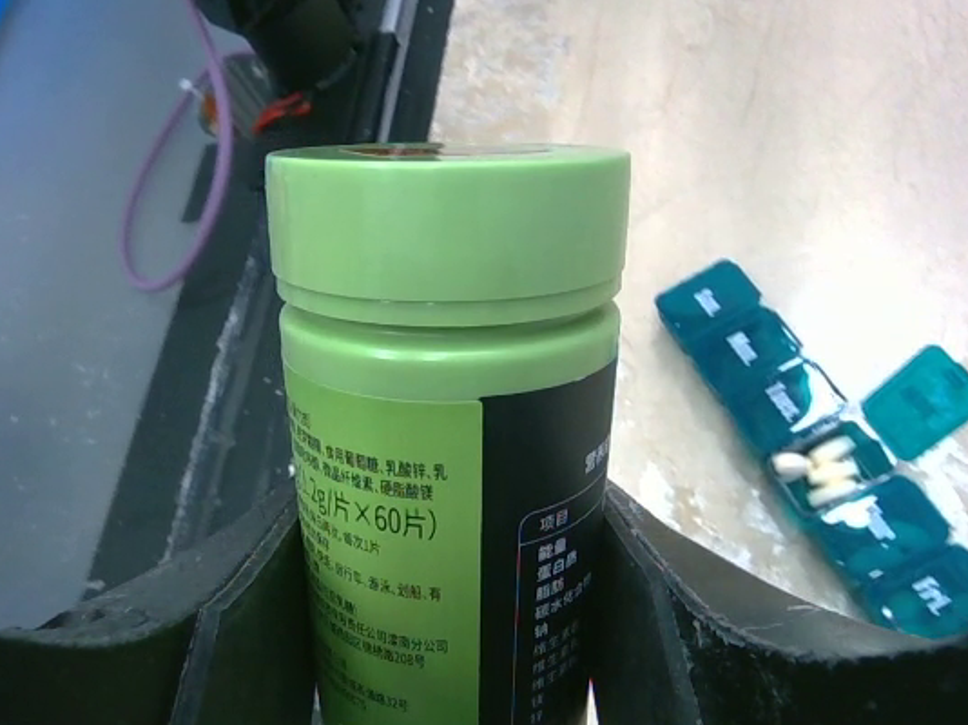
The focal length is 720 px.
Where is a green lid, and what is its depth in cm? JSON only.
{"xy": [437, 234], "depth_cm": 7.7}
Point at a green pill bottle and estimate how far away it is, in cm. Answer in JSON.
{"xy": [450, 278], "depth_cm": 7.9}
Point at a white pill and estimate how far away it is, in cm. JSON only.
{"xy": [787, 464], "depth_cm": 27.1}
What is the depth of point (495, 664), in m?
0.100
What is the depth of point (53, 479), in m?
0.417
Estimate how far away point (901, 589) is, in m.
0.244
